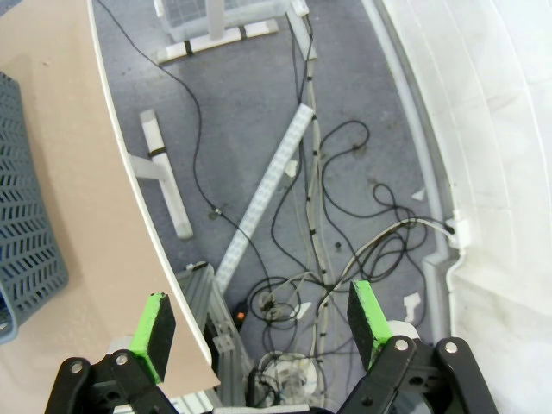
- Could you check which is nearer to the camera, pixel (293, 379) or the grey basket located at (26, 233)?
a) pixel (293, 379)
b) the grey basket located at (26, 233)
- b)
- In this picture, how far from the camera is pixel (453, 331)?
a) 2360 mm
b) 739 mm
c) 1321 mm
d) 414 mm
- c)
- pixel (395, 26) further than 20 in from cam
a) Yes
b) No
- a)
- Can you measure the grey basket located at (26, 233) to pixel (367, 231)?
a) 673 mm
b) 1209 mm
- b)
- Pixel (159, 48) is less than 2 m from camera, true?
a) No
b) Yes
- b)
